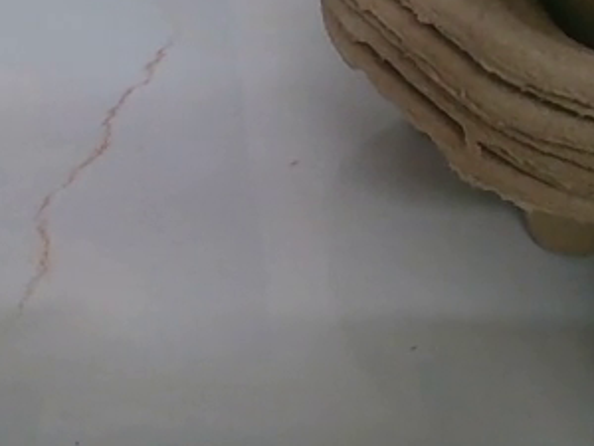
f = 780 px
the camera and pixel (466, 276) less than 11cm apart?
No.
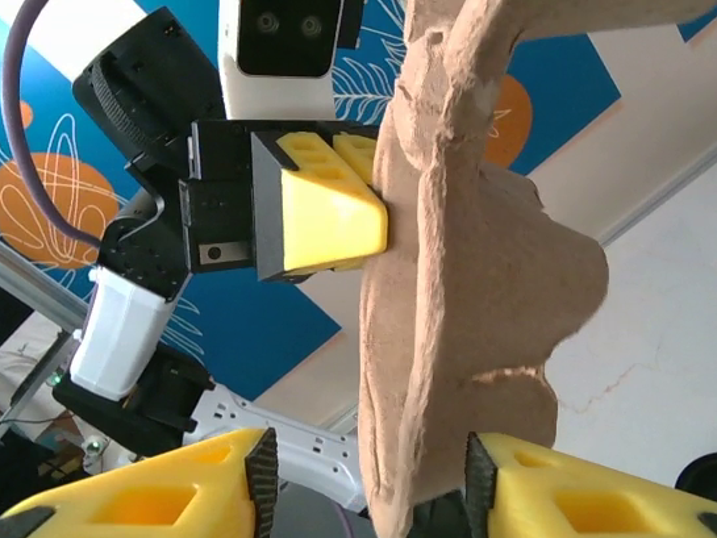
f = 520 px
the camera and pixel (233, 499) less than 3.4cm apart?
No.
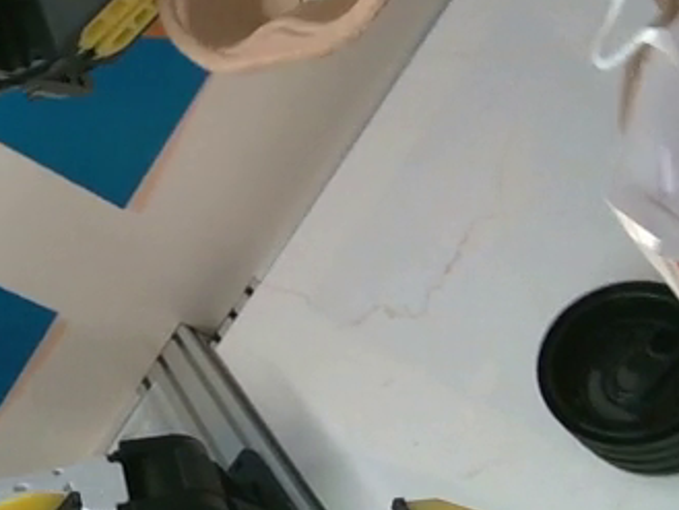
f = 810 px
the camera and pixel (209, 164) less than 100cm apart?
Yes.
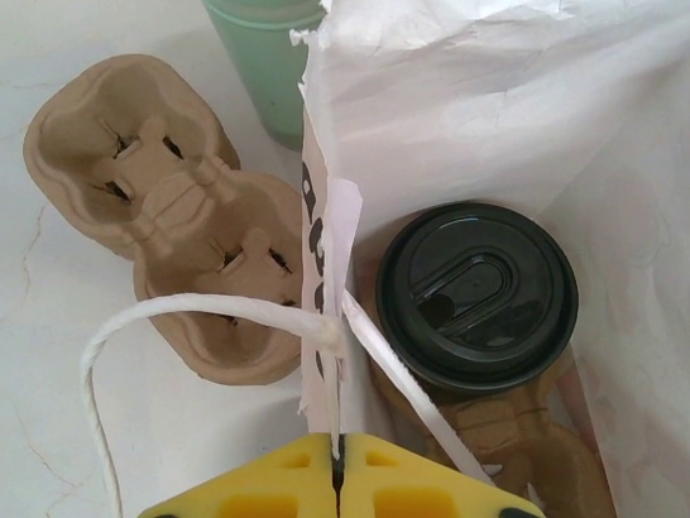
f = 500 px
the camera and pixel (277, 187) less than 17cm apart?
No.
